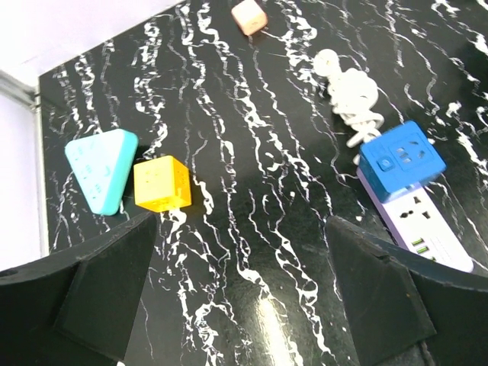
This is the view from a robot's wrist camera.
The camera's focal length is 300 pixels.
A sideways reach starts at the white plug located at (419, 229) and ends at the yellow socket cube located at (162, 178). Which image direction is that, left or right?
Left.

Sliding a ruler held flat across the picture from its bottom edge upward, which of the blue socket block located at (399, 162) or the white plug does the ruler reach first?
The white plug.

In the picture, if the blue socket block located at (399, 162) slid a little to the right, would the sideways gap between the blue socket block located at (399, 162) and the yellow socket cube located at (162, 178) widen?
Yes.

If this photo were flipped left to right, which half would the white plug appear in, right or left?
Left.

